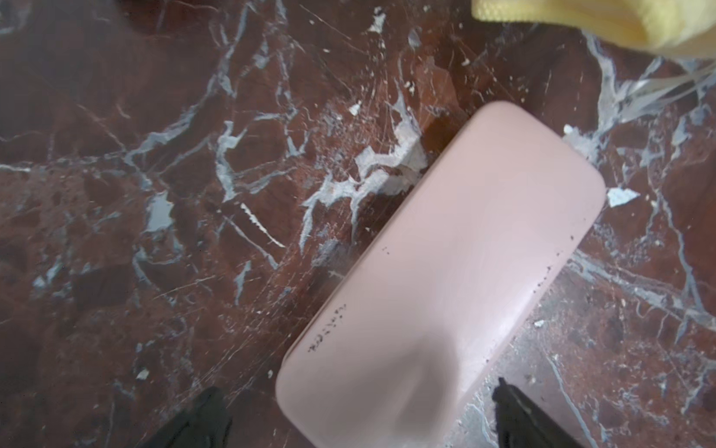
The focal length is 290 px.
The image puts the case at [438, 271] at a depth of 4.8 inches.
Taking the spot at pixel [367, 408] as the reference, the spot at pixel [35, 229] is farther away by 1.7 inches.
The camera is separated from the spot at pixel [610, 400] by 5.6 inches.
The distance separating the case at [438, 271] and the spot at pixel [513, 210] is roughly 1.6 inches.
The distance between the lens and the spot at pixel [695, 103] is 6.4 inches.
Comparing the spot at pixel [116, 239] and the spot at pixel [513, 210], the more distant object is the spot at pixel [116, 239].
